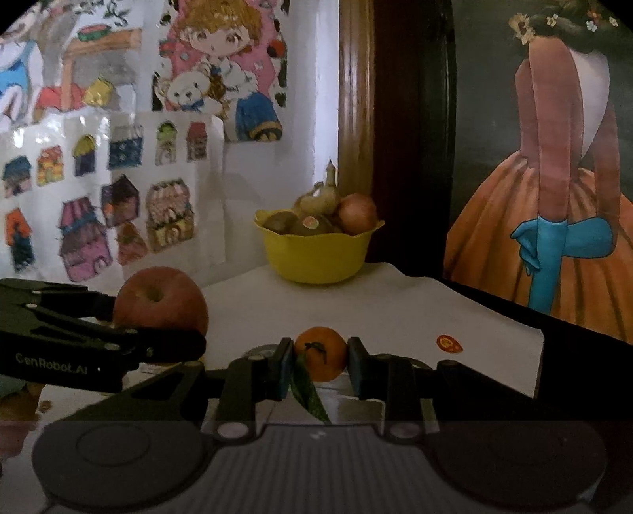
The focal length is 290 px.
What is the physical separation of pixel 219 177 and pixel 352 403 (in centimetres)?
39.6

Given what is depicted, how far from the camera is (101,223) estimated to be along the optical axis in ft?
1.04

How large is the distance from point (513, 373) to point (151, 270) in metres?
0.38

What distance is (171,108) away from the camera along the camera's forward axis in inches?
13.60

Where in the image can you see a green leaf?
[311,397]

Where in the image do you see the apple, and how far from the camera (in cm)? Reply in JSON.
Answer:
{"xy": [160, 303], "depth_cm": 16.0}

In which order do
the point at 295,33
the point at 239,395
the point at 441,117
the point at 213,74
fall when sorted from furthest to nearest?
the point at 441,117 → the point at 295,33 → the point at 213,74 → the point at 239,395

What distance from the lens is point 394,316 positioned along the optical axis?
40.5 cm

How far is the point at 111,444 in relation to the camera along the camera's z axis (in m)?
0.04

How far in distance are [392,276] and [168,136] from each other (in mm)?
441

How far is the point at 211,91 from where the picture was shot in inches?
15.05

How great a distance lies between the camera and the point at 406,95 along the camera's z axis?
21.70 inches

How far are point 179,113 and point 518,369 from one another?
57.9 centimetres

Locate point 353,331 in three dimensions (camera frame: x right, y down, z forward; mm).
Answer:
(45, 73, 373)

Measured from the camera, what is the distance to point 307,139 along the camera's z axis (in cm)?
57.0

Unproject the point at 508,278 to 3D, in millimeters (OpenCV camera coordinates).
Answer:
(450, 9, 591)

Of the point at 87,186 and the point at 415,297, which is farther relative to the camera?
the point at 415,297

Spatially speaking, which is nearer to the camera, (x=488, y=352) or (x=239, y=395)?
(x=239, y=395)

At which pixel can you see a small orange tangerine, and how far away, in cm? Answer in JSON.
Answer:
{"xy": [321, 358], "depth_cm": 12.9}

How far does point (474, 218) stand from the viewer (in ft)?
2.02
